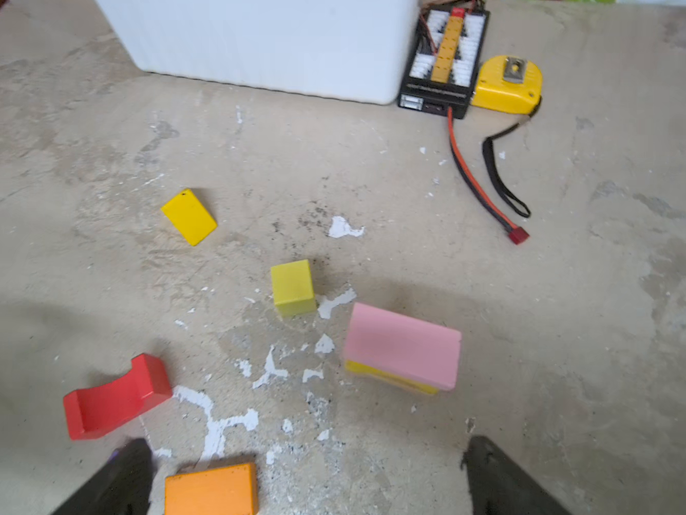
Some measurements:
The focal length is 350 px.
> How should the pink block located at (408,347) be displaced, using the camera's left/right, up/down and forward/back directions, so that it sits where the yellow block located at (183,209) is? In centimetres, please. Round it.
Left 17 cm, up 9 cm, forward 12 cm
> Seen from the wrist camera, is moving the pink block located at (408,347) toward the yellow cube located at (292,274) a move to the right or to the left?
Left
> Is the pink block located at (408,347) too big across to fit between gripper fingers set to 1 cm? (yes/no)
Yes
